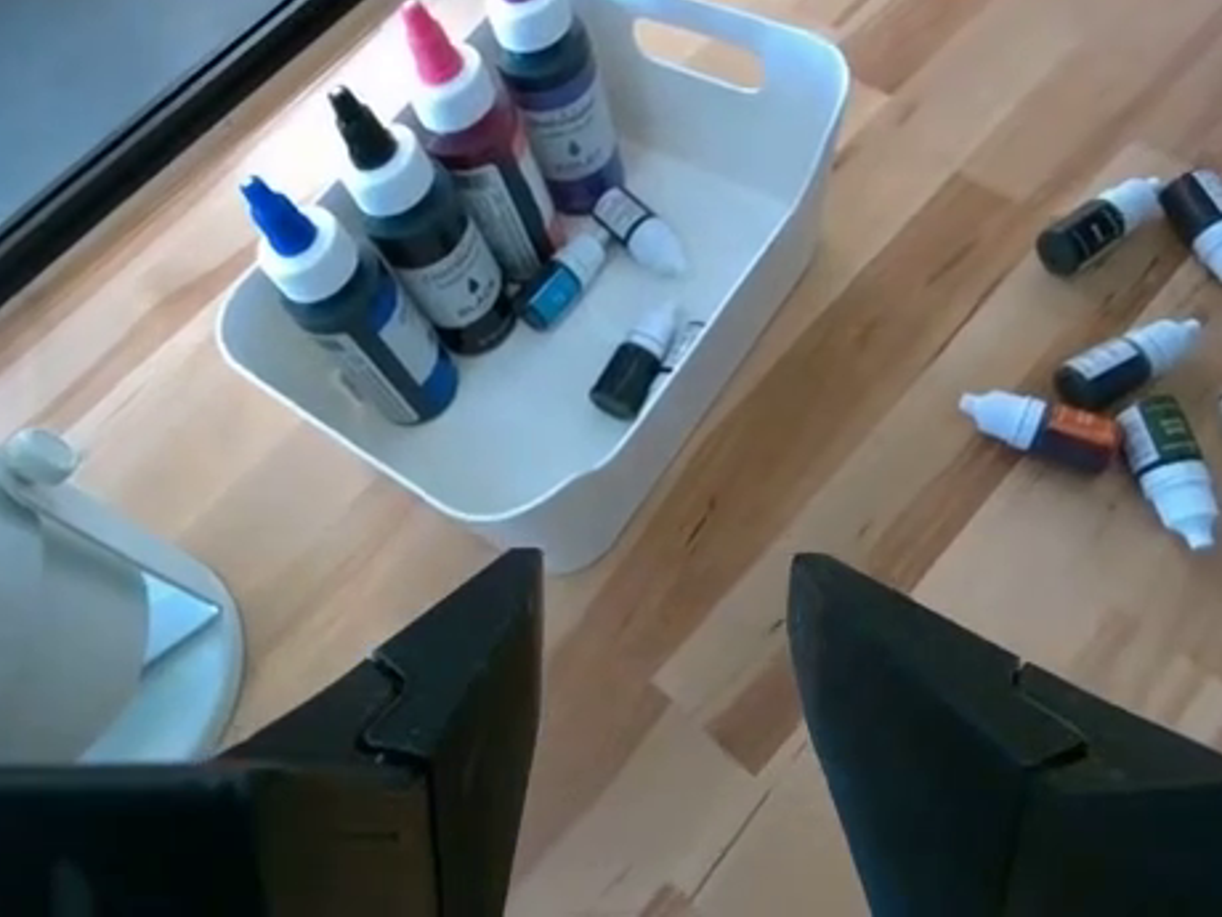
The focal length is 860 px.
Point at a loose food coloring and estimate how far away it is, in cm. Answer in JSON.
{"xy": [1170, 439], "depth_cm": 27.2}
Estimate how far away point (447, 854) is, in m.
0.061
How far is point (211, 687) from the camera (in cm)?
31.1
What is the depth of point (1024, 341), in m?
0.315
